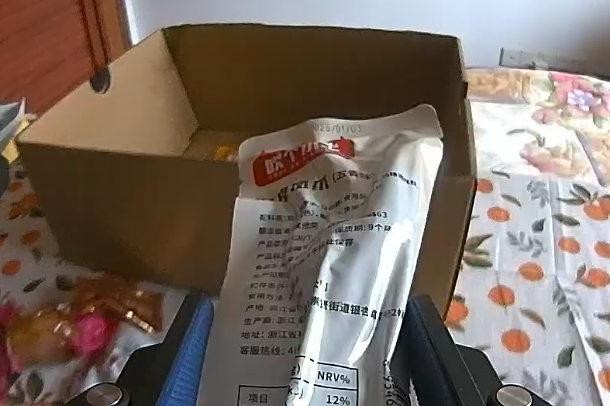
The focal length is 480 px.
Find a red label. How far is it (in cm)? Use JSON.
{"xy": [270, 166], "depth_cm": 15.9}
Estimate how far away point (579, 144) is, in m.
0.969
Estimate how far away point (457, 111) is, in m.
0.333
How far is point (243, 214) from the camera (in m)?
0.146
